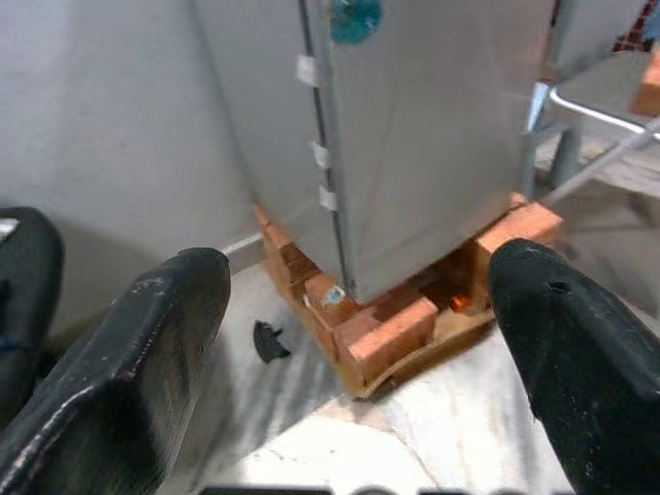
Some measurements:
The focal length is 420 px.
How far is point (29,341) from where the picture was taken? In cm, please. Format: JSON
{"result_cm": 54.0}
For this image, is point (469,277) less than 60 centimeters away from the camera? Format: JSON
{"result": false}
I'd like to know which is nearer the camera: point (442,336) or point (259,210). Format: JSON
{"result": "point (442,336)"}
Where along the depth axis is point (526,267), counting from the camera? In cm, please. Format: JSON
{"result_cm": 8.8}
